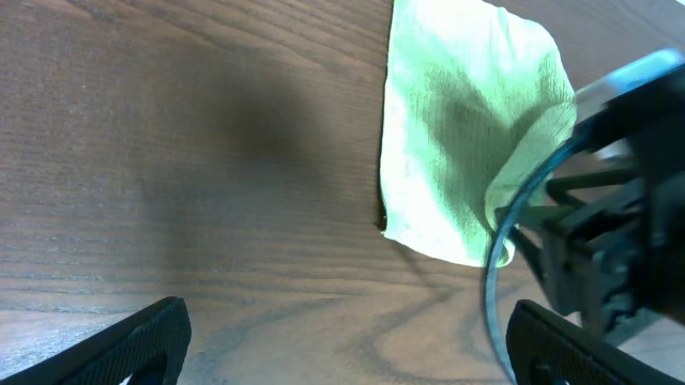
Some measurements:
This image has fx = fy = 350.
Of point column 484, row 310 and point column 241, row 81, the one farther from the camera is point column 484, row 310.
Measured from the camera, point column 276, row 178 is 24.9 centimetres away.
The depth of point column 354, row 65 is 30.1 centimetres.
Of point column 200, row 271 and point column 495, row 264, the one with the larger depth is point column 495, row 264.
